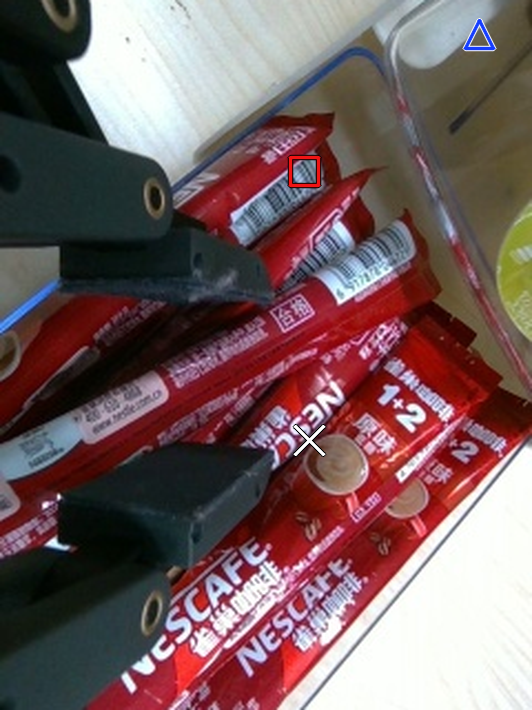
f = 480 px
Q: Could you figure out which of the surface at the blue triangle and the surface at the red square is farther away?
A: surface at the red square
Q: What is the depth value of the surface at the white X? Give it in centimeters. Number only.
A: 12.6
